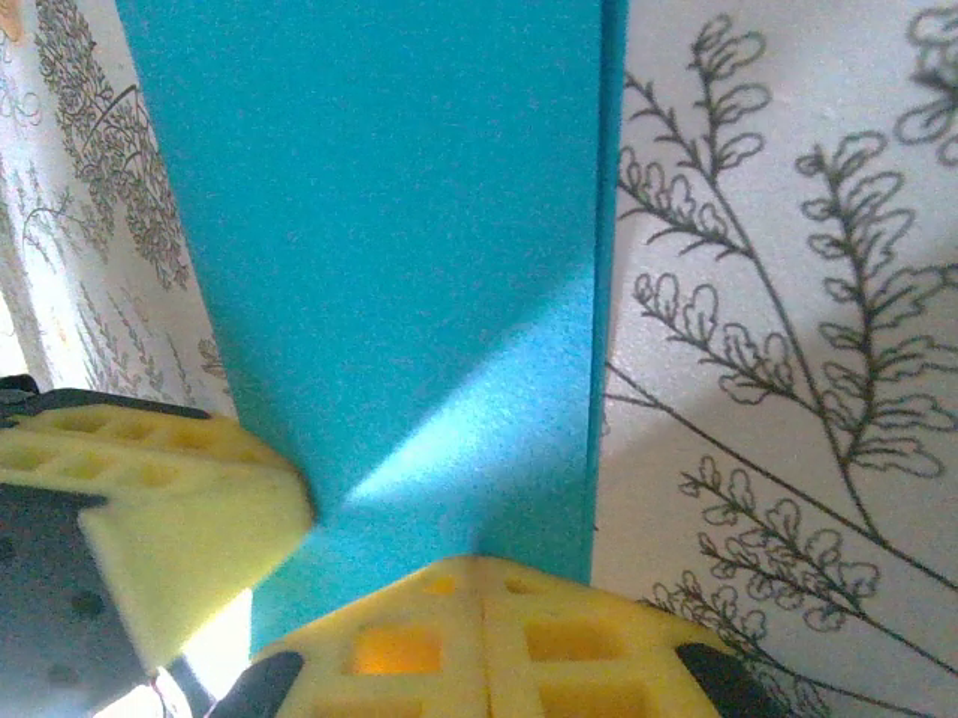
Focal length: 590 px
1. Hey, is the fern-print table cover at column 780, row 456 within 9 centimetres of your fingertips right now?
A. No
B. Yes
B
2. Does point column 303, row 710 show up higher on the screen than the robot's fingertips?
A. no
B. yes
A
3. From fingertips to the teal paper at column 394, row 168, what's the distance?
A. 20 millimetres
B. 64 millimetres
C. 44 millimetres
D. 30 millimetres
B
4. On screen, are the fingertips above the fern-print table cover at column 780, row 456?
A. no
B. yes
A
